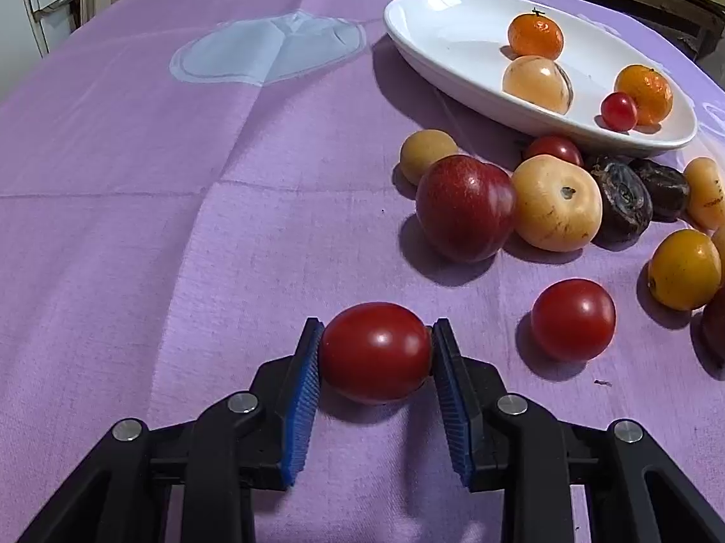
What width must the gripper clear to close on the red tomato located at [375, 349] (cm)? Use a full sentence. The breadth of the red tomato located at [375, 349] is about 3.2 cm.
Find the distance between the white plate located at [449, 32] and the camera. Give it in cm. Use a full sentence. The white plate located at [449, 32] is at a depth of 30.7 cm.
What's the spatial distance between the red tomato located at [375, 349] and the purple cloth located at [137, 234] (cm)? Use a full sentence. The segment joining the red tomato located at [375, 349] and the purple cloth located at [137, 234] has a length of 12.8 cm.
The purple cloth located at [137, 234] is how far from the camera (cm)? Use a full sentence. The purple cloth located at [137, 234] appears at a camera distance of 15.7 cm.
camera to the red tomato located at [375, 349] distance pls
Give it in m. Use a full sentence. From the viewpoint of this photo, the red tomato located at [375, 349] is 0.101 m away.
